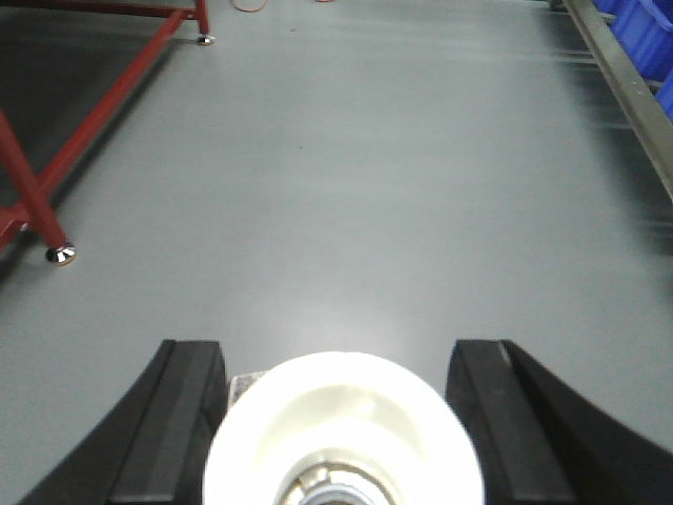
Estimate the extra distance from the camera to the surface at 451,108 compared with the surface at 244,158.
0.33 m
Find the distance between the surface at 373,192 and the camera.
1.79 m
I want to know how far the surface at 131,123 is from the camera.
2.01 m
